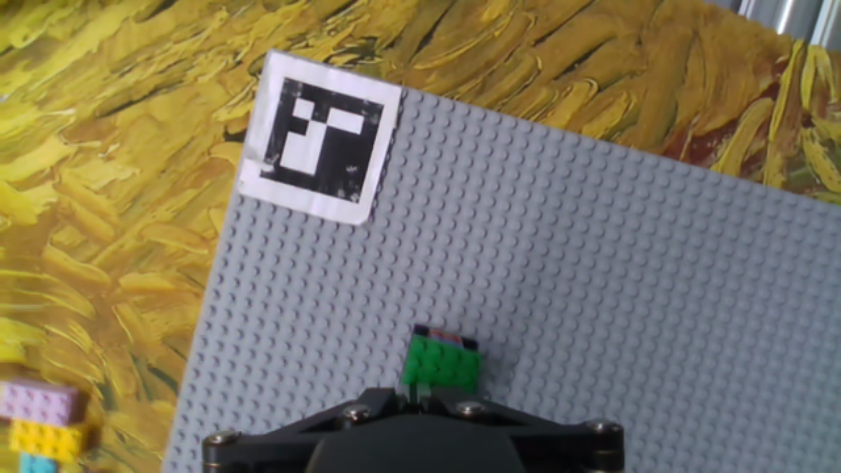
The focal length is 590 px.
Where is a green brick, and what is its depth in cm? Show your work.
Pixel: (440, 364)
Endpoints: (406, 359), (480, 368)
Size in the image = √((480 - 406)² + (368 - 359)²) = 75 px
True size ≈ 3.4 cm
Depth = focal length × true size / size in the image = 590 × 3.4 / 75 = 26.7 cm
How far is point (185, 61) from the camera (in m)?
0.29
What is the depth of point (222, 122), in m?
0.29
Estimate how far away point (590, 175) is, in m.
0.29
